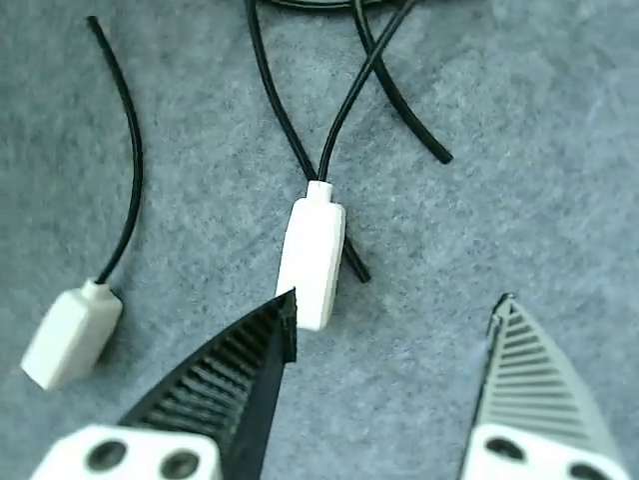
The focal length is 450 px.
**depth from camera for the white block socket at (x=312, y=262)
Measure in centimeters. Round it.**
about 17 cm

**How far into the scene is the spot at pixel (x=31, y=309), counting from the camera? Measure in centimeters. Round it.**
about 26 cm

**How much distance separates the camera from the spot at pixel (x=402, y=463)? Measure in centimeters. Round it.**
about 21 cm

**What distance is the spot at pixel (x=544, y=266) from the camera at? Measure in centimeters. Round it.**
about 18 cm

